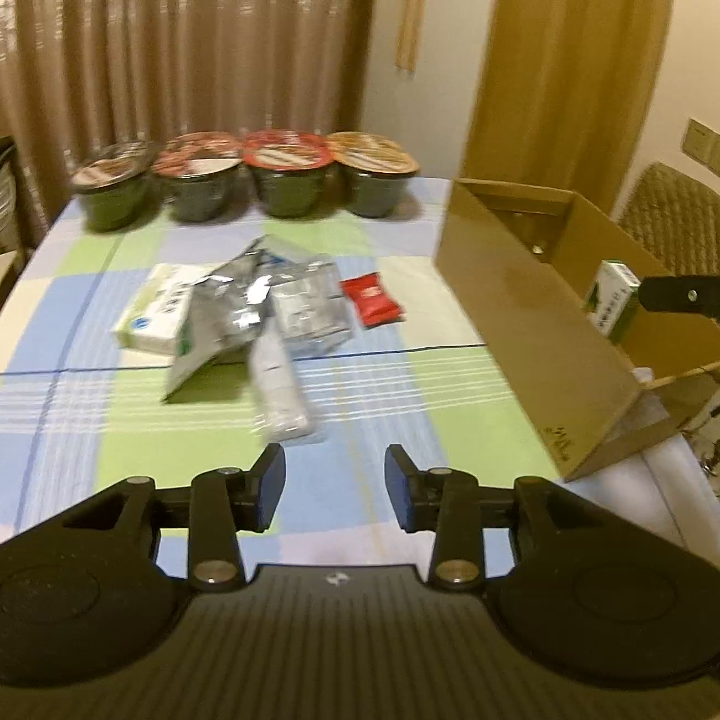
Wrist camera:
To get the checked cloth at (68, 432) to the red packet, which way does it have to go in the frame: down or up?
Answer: up
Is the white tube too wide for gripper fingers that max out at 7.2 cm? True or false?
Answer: False
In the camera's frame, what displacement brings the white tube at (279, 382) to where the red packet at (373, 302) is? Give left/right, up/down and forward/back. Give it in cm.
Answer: right: 8.8; up: 8.1; forward: 9.0
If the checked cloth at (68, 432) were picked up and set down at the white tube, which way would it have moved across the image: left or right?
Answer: right
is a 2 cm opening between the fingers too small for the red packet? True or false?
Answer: True
